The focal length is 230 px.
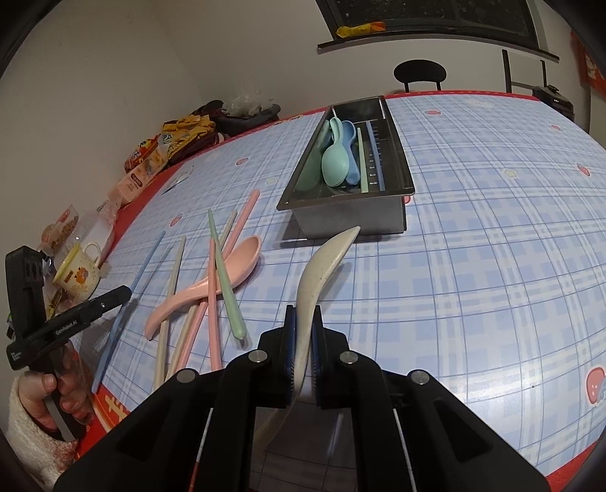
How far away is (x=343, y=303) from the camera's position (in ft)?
0.467

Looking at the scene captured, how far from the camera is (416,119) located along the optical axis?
0.953 ft

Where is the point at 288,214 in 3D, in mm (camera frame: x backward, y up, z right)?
(-228, 37, -13)

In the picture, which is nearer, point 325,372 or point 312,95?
point 325,372

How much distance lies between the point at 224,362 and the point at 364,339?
0.094 m

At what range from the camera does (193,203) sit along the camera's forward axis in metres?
0.349

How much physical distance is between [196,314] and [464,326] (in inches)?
7.54

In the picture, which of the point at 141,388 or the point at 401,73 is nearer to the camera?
the point at 141,388

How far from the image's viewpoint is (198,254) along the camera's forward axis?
239mm

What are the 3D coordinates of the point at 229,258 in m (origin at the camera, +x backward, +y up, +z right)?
(-0.192, -0.005, -0.061)

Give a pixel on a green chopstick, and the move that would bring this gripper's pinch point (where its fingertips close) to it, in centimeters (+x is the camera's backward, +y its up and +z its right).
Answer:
(224, 276), offset (-4.5, 1.8, -6.1)

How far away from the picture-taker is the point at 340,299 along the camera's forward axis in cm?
14.5

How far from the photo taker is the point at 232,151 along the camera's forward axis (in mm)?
470

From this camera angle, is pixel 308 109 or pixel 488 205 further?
pixel 308 109

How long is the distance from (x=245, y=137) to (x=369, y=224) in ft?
1.598

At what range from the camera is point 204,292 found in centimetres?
17.5

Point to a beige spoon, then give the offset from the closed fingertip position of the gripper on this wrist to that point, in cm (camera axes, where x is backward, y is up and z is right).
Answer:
(322, 260), offset (-0.6, 3.1, 1.1)

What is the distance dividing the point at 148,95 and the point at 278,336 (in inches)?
50.01

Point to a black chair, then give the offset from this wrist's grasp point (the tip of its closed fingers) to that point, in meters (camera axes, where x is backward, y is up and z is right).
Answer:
(418, 74), offset (-0.566, 0.809, 0.509)

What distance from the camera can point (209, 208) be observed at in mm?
307

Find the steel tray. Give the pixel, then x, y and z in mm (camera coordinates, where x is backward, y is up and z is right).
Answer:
(349, 219), at (-162, 23, 34)
